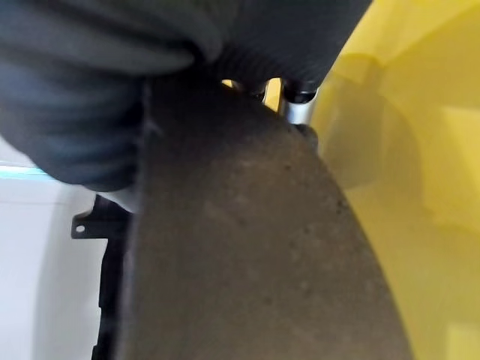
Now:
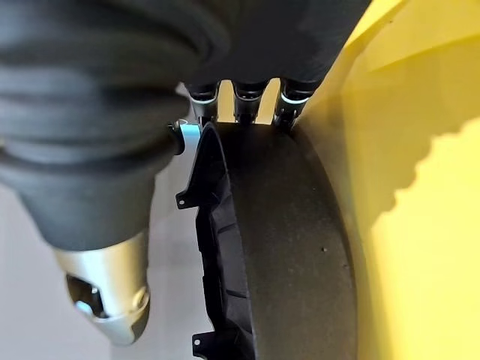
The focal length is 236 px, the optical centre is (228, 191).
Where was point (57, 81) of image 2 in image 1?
moved
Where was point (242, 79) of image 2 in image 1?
on the gripper
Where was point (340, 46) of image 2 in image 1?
on the gripper
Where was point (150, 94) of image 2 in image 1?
on the gripper
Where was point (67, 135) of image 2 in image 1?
moved
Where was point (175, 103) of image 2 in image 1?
on the gripper
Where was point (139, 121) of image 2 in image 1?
on the gripper
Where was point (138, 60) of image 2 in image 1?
on the gripper
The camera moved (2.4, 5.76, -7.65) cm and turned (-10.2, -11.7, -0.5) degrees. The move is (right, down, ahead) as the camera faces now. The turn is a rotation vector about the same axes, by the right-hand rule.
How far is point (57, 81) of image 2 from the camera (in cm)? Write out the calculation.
Same point in image 1: it moved, so can't triangulate
Depth by eye ≈ 4.1 cm
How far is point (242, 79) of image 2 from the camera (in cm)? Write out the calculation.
Same point in image 1: it moves with the camera, so can't triangulate
Depth by eye ≈ 8.9 cm
